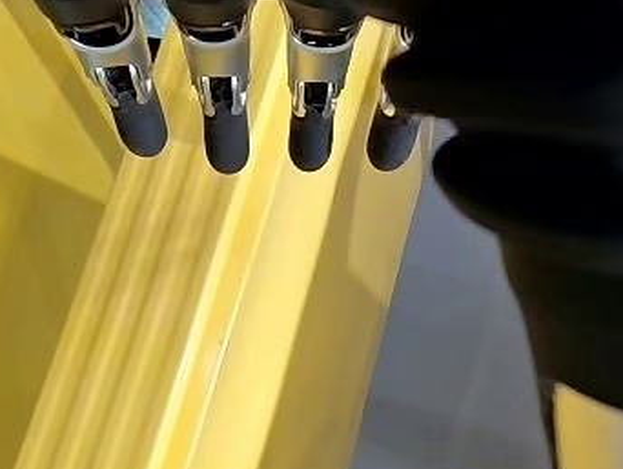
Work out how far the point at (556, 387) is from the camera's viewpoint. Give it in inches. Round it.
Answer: 3 inches
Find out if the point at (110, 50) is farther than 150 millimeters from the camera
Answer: No
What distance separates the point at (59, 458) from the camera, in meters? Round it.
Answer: 0.15 meters
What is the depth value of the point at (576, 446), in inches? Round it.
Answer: 3 inches
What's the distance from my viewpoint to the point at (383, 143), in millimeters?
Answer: 163 millimeters
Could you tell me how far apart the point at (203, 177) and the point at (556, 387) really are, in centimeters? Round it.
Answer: 12 centimeters
